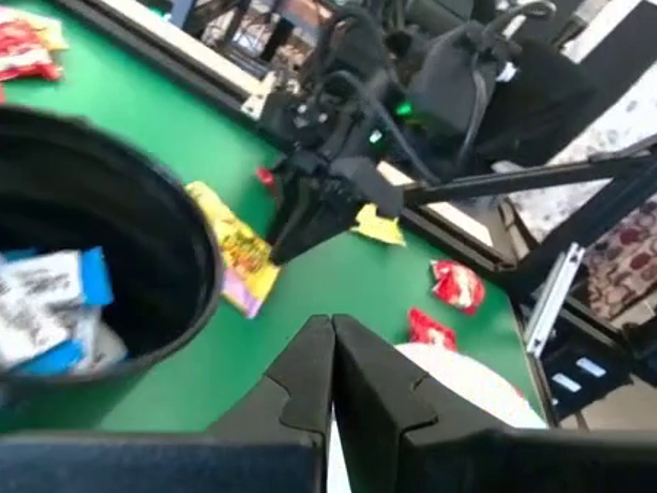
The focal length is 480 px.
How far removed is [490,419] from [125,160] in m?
0.228

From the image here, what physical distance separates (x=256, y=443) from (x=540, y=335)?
62.2cm

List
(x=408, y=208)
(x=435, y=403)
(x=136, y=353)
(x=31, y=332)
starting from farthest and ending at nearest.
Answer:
(x=408, y=208), (x=136, y=353), (x=31, y=332), (x=435, y=403)

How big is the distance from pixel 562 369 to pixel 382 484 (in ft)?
2.463

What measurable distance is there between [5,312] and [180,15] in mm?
1569

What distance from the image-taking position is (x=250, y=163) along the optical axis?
1.762ft

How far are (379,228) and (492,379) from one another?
303 millimetres

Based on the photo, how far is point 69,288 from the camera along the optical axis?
0.228 meters

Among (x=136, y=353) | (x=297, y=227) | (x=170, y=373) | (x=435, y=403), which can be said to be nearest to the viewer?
(x=435, y=403)

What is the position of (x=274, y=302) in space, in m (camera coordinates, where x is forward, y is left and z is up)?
(0.395, 0.046, -0.047)

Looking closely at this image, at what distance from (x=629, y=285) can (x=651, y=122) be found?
3.085 feet

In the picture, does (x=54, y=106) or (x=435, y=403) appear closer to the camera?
(x=435, y=403)

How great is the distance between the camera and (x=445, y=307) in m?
0.551

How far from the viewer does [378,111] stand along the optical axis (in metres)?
0.364

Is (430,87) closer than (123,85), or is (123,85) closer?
(430,87)

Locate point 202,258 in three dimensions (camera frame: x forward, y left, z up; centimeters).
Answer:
(22.8, 6.2, -0.6)

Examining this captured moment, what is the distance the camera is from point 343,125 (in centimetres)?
37.2

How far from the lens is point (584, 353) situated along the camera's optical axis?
0.701 metres

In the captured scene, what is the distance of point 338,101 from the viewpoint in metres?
0.373

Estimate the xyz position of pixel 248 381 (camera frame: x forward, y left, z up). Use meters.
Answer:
(0.324, 0.056, -0.093)

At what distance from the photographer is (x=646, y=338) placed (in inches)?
27.61

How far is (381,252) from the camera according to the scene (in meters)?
0.557

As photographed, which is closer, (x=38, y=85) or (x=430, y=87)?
(x=430, y=87)
